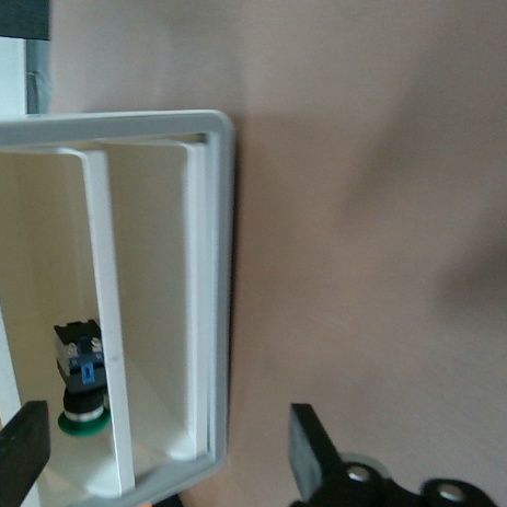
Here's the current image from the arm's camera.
For the green-capped button at (83,383), what's the left/right correction for the gripper?
Options: 7 centimetres right | 7 centimetres left
7 centimetres left

The green-capped button at (83,383) — depth?
Options: 30 centimetres | 17 centimetres | 52 centimetres | 89 centimetres
30 centimetres

